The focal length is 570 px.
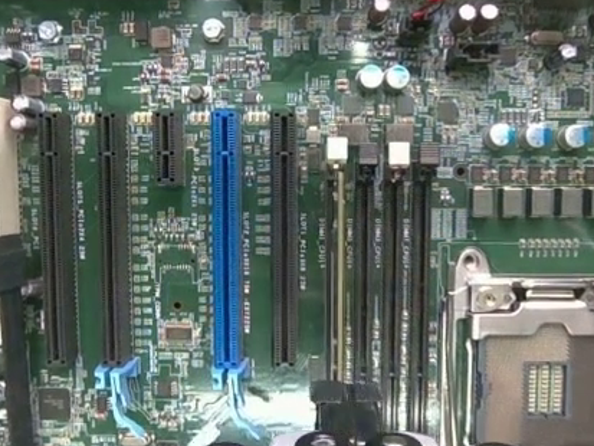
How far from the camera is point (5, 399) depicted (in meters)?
0.217

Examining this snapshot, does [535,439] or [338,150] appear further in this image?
[535,439]

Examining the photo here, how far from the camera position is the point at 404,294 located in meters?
0.205

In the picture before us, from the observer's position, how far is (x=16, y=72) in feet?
0.675

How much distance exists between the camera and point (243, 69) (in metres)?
0.202

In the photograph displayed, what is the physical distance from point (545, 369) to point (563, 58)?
0.363ft

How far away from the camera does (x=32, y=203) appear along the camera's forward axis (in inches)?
8.27

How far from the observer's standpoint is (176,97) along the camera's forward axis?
0.672 feet

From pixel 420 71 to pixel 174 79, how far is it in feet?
0.289

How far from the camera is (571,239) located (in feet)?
0.662

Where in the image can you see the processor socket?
[547, 364]

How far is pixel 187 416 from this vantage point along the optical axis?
0.214 m

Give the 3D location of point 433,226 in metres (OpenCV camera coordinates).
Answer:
(0.050, 0.001, 0.204)

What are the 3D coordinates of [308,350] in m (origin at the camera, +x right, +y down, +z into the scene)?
(0.004, 0.047, 0.209)

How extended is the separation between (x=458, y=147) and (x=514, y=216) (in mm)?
31

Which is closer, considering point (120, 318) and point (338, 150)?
point (338, 150)

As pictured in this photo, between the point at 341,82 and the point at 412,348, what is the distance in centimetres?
10.0
